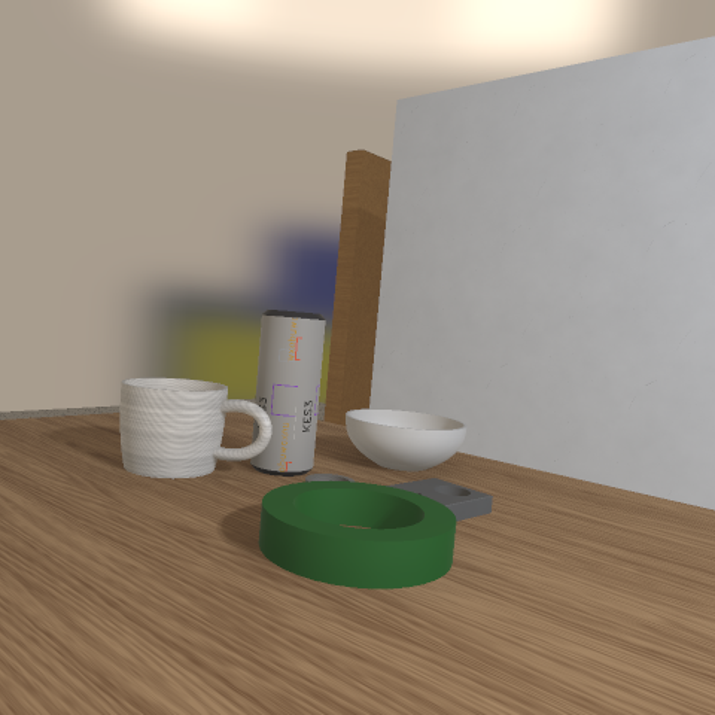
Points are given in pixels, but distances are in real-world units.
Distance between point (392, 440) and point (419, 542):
22.2 centimetres
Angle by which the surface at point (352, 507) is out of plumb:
0°
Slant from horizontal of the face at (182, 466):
80°
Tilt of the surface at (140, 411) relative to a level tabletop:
88°
